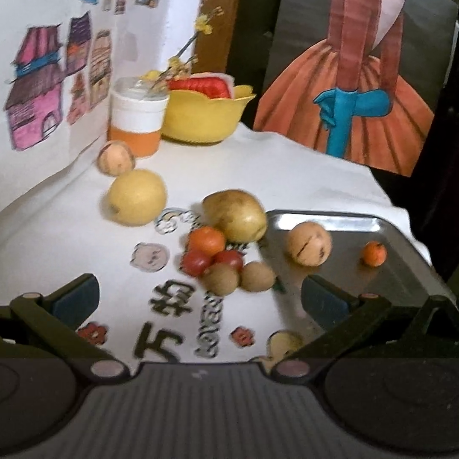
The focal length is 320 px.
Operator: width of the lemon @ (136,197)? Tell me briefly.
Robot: The span of the lemon @ (136,197) from edge to edge is 57 mm.
